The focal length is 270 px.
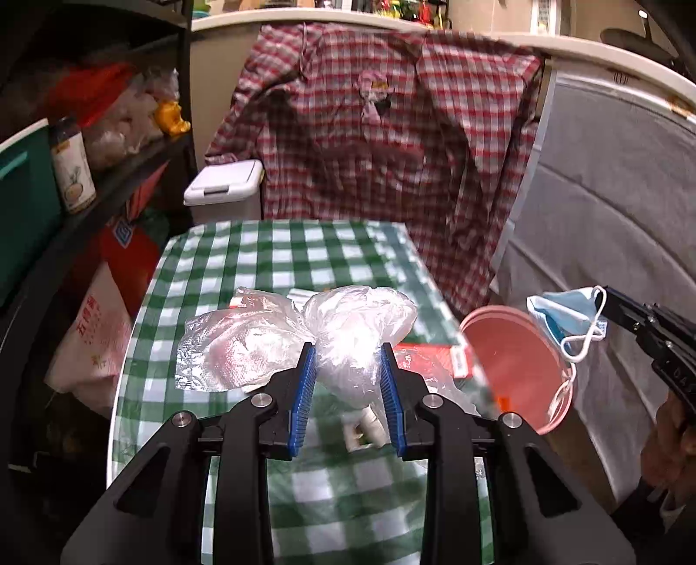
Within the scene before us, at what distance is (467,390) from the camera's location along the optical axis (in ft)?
0.93

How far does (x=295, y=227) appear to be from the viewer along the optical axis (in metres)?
0.50

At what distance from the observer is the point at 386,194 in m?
0.73

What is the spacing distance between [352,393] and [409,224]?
2.373 ft

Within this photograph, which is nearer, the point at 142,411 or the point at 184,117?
the point at 142,411

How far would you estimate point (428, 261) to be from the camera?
0.81 meters

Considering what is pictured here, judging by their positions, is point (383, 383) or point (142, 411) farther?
point (142, 411)

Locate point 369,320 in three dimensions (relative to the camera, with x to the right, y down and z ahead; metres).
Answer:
(0.011, 0.019, 0.135)

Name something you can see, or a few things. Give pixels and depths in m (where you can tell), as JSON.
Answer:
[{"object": "grey cover", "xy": [609, 217]}, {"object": "green-checked table", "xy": [283, 252], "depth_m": 0.446}, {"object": "white lidded bin", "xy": [224, 183], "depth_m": 0.583}, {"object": "hanging red plaid shirt", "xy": [383, 144], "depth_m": 0.639}, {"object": "red box", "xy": [435, 360]}, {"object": "bucket", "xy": [513, 360], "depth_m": 0.469}]

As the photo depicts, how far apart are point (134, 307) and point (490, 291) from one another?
85.8 cm

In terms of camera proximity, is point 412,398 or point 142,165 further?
point 142,165

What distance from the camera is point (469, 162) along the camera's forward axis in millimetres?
522

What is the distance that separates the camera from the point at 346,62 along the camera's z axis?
533 millimetres

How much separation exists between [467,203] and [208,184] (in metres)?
0.64

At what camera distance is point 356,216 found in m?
0.84

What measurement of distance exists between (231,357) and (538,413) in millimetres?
517

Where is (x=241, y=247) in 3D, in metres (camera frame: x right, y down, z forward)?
(-0.189, -0.063, 0.444)

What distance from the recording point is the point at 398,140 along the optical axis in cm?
62.0
